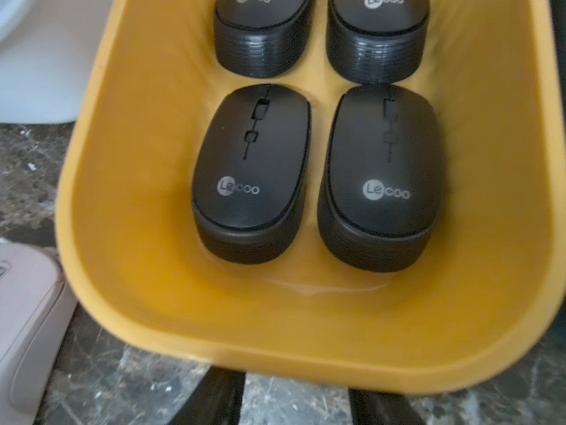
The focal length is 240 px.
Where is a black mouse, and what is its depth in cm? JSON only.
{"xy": [380, 198], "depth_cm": 10.7}
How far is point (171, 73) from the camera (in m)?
0.122
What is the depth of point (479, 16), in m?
0.105
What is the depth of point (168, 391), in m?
0.127
